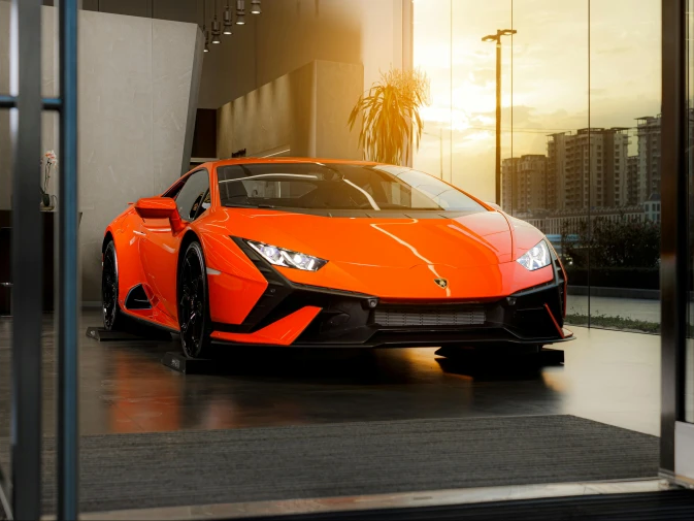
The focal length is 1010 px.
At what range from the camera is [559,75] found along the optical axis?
8.47 m

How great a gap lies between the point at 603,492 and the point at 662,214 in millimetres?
694

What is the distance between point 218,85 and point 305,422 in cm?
1331

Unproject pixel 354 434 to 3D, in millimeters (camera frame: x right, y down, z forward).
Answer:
(22, 517, 2996)

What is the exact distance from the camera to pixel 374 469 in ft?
8.20

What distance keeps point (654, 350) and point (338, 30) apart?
24.8 ft

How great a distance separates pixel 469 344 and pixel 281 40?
10.4m

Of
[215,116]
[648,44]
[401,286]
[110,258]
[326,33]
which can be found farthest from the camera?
[215,116]

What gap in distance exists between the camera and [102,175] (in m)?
9.10

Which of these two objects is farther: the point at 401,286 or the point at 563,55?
the point at 563,55

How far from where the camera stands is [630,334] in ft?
22.8

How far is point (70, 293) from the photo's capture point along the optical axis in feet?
5.05

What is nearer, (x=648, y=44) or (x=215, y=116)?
(x=648, y=44)

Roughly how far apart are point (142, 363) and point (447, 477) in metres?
2.71

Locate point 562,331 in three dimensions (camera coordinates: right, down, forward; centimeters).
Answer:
(94, 31, 439)

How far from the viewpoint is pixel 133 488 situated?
90.0 inches

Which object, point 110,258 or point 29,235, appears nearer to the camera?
point 29,235

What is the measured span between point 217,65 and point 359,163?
11.0 meters

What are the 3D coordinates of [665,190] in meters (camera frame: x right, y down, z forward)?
(0.79, -0.17, 2.47)

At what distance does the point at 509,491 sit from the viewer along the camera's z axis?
2.27 m

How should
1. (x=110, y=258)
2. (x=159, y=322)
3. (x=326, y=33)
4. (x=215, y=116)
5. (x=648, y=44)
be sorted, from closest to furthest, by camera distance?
(x=159, y=322) → (x=110, y=258) → (x=648, y=44) → (x=326, y=33) → (x=215, y=116)

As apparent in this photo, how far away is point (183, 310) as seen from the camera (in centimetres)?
464

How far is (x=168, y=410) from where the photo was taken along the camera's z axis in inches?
136
